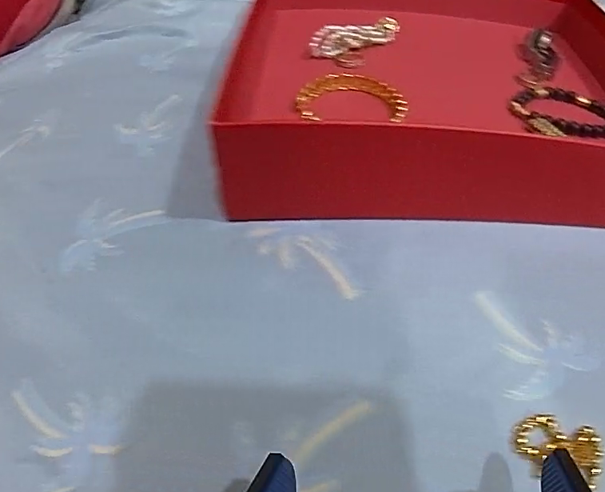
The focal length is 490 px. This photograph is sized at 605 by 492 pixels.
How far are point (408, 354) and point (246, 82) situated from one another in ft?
0.524

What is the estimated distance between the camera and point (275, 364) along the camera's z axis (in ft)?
0.526

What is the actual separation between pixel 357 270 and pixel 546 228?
0.294 feet

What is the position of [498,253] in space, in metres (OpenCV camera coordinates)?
(0.080, 0.002, 0.191)

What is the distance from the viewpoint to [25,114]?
0.294 meters

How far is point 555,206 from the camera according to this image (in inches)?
7.60

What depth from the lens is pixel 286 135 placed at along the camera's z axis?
17.4 cm

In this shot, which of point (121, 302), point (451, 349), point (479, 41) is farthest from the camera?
point (479, 41)

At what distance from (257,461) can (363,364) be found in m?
0.048

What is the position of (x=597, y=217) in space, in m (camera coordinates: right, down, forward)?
(0.132, -0.017, 0.195)

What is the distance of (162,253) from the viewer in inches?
7.78

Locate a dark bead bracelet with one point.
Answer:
[568,114]

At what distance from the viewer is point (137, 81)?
0.303m

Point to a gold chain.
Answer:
(553, 443)

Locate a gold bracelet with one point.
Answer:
[349,98]

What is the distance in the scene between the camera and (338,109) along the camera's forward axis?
0.261m

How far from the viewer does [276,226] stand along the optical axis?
205mm

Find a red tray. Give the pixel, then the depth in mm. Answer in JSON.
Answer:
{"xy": [464, 184], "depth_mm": 187}

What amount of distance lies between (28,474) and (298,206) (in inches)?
5.65

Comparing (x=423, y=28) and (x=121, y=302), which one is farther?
(x=423, y=28)

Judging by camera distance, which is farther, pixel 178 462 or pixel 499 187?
pixel 499 187
